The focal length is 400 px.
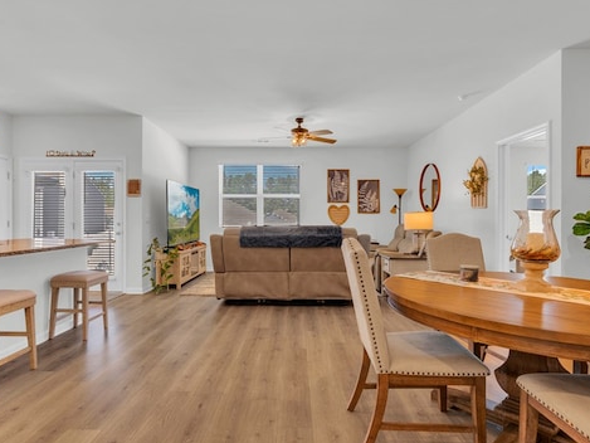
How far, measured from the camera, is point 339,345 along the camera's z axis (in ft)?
11.4

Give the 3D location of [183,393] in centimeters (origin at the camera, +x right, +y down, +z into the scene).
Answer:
(-70, 107, 252)

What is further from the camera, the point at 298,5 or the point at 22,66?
the point at 22,66

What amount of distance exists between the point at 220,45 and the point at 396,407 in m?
2.99

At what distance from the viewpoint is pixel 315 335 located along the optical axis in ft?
12.4

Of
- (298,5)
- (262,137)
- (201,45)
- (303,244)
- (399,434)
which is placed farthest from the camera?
(262,137)

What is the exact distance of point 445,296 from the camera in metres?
1.86

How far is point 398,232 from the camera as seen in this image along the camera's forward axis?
286 inches

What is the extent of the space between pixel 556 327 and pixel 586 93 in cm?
307

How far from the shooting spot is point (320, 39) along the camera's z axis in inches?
128

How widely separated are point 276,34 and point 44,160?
4367mm

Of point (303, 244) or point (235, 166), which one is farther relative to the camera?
point (235, 166)

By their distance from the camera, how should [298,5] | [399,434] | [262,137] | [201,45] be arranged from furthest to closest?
[262,137]
[201,45]
[298,5]
[399,434]

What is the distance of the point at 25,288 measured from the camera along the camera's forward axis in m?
3.27

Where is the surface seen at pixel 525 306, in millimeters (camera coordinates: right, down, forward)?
(960, 354, 1709)

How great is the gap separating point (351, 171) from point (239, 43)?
5284mm

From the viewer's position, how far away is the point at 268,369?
2930 mm

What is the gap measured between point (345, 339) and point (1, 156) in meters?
5.28

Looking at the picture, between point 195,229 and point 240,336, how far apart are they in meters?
4.03

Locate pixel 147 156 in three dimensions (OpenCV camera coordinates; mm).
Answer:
(-2182, -960, 5904)

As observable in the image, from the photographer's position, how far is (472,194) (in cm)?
519

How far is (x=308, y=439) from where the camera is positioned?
6.61ft

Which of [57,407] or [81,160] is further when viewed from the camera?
[81,160]
